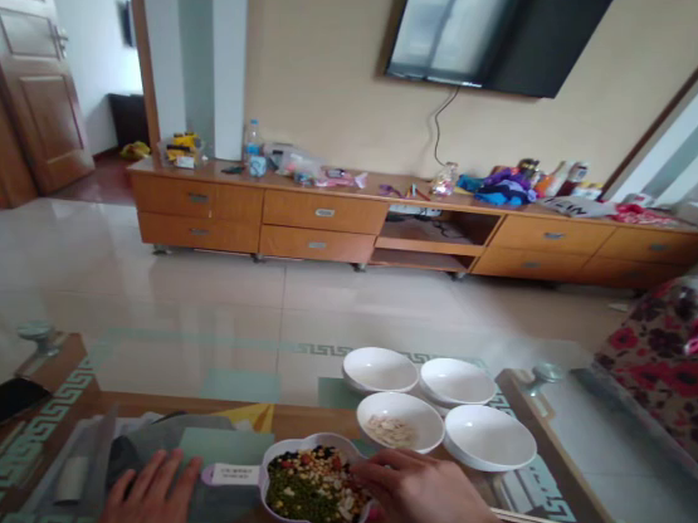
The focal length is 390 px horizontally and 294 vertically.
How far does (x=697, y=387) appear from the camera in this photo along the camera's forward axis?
1028 millimetres

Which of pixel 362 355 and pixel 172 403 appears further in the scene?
pixel 172 403

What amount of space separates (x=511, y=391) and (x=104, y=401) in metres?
0.963

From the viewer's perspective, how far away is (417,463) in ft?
1.152

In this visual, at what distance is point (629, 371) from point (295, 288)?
1337 millimetres

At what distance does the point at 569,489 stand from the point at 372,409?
404 millimetres

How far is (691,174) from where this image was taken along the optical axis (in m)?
2.408

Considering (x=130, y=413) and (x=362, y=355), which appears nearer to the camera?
(x=362, y=355)

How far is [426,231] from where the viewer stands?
2253 millimetres

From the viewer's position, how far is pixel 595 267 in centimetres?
216.1

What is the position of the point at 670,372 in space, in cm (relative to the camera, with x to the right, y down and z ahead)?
(87.3, 41.0, 111.7)

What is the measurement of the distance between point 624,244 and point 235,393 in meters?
2.144

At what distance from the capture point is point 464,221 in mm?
2415

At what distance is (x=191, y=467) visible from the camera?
0.382 metres

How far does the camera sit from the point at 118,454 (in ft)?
1.867

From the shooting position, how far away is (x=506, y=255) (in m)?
2.011

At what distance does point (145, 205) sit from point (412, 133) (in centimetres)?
133.0

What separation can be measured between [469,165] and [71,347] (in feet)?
7.049

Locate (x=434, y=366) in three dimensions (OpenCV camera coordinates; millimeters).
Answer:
(138, 224, 618)

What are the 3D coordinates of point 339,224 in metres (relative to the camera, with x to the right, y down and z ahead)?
(-0.053, -0.204, 1.799)
